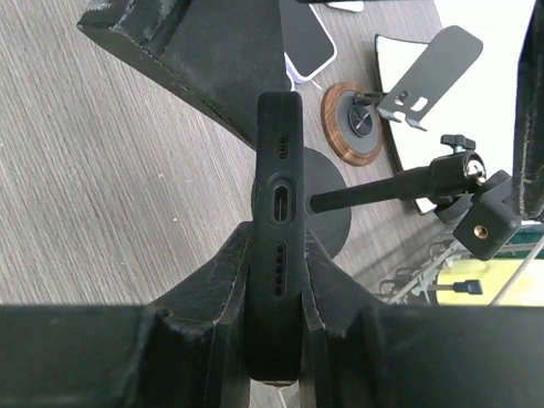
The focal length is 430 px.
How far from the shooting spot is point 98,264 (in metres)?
0.29

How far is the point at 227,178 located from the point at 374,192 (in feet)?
0.39

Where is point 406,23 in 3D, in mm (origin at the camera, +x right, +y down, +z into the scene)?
(183, -246, 573)

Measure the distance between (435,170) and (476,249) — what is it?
0.193 feet

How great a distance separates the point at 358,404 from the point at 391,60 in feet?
1.70

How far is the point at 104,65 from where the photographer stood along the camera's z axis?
306 millimetres

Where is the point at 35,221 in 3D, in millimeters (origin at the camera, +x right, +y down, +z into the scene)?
(-144, 11, 266)

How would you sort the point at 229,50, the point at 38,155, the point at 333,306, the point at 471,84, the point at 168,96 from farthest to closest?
the point at 471,84
the point at 168,96
the point at 38,155
the point at 229,50
the point at 333,306

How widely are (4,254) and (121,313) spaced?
261mm

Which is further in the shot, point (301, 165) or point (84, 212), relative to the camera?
point (84, 212)

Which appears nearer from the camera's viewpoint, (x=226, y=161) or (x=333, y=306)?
(x=333, y=306)

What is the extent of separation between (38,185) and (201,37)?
0.20 metres

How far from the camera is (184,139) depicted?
338 mm

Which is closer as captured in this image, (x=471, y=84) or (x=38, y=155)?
(x=38, y=155)

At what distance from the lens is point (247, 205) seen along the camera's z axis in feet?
1.20

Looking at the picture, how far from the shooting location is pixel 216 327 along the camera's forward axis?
63 millimetres

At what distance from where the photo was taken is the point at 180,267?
32.1 centimetres

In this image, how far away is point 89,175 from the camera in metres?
0.29

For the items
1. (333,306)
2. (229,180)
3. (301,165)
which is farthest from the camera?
(229,180)

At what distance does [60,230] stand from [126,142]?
0.249ft

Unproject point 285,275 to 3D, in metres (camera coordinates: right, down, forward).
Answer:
(0.003, 0.015, 0.092)

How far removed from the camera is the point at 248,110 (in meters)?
0.14

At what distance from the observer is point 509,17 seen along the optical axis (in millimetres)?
616
